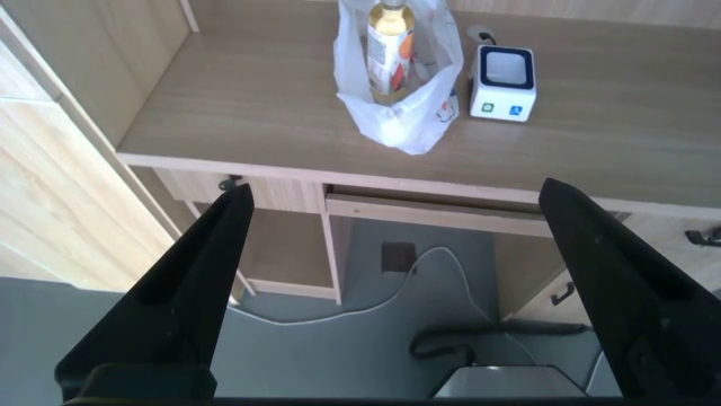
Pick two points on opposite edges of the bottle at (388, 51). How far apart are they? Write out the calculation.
Real size ~ 6.6 cm
Endpoints: (368, 51), (412, 53)
Size in the image = sqrt((412 - 368)**2 + (53 - 51)**2) = 44 px
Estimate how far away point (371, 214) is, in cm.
64.4
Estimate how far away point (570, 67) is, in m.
0.67
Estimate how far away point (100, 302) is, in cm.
114.2
